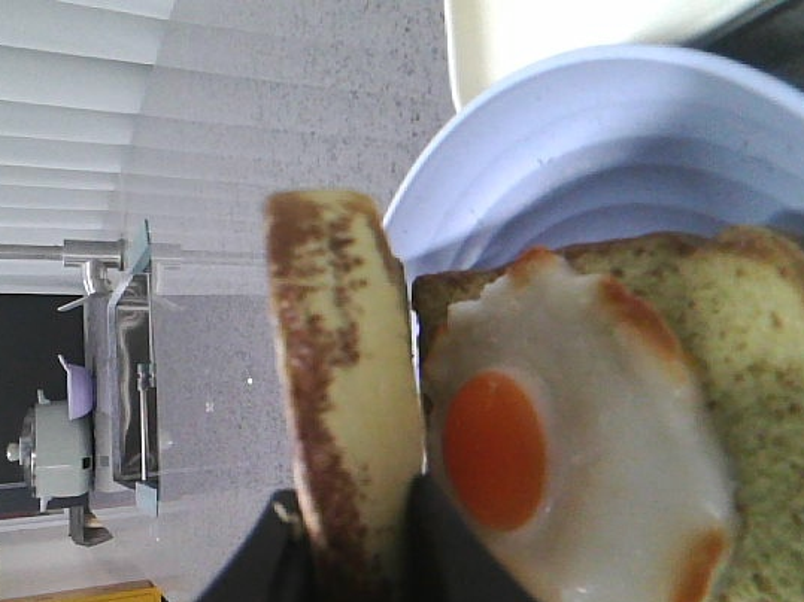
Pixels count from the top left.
Q: Find the left/right offset of the bread at pixel column 339, row 289 relative to the tips of the gripper.
A: 0.3 centimetres left
Q: How far does the bread at pixel column 339, row 289 lie from the point of view of this shot?
A: 9.6 centimetres
Q: Please tell me how far I should go up or down in the gripper's own frame to center on the bread at pixel column 339, row 289.
A: 4.3 centimetres up
